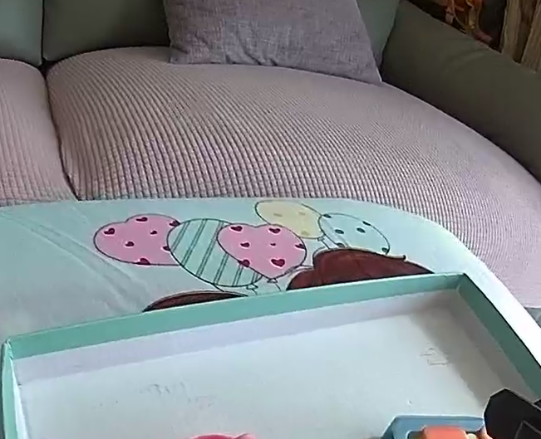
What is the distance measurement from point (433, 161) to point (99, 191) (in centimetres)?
42.6

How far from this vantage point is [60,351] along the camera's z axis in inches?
8.30

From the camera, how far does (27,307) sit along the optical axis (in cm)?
25.4

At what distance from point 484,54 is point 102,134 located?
884 millimetres

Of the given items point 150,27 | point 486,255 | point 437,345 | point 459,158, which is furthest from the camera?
point 150,27

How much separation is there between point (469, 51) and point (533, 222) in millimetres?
501

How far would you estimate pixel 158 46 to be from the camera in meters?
0.866

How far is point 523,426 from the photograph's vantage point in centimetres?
15.0

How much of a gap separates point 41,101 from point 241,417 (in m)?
0.577

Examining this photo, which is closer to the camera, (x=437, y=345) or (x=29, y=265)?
(x=29, y=265)

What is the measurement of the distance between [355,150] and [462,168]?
0.187 meters

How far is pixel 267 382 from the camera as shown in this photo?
9.74 inches

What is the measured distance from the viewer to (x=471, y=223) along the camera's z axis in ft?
2.053

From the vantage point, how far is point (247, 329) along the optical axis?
0.263 metres

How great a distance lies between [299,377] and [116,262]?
0.132 meters

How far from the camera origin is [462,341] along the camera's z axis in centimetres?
32.1

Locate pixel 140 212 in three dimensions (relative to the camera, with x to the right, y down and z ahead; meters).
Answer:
(-0.093, -0.007, 0.362)

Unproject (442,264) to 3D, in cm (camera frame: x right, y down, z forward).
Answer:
(14.4, 2.8, 41.1)

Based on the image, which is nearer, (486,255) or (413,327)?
(413,327)

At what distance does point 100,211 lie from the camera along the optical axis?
355 millimetres

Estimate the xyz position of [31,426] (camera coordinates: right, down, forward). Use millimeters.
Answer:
(-103, 88, 190)

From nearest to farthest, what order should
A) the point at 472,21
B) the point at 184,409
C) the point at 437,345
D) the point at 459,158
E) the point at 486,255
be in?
the point at 184,409 → the point at 437,345 → the point at 486,255 → the point at 459,158 → the point at 472,21

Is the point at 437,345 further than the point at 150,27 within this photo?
No
